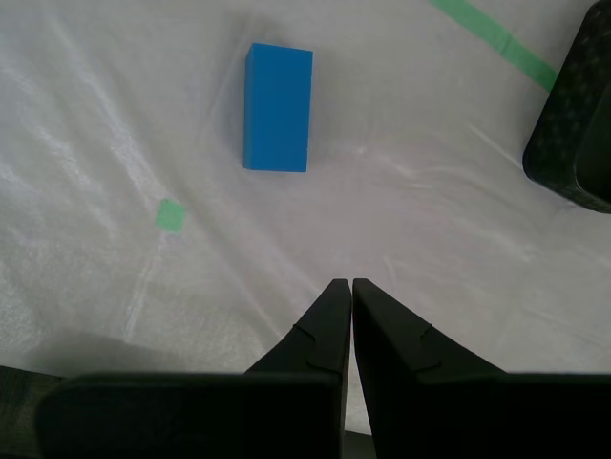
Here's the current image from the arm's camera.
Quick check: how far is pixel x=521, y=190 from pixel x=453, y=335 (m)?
Around 0.153 m.

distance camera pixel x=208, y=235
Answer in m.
Estimated at 0.285 m.

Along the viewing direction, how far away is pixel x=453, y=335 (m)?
Roughly 0.370 m from the viewpoint.

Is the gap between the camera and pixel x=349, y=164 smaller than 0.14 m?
Nope

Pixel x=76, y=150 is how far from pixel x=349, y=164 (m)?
~0.195 m

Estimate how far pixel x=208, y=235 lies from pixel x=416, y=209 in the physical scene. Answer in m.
About 0.177 m.

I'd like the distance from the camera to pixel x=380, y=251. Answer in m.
Somewhere near 0.328 m.

